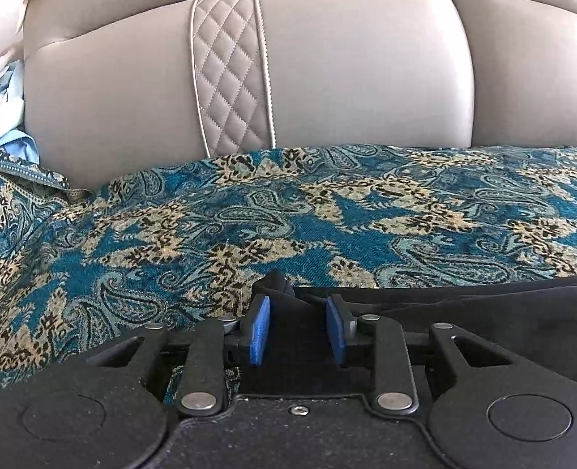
### How do the beige sofa backrest @ (368, 67) and point (130, 411) compare, which is closer to the camera?
point (130, 411)

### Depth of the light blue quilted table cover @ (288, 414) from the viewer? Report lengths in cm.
This image doesn't seem to have a light blue quilted table cover in it.

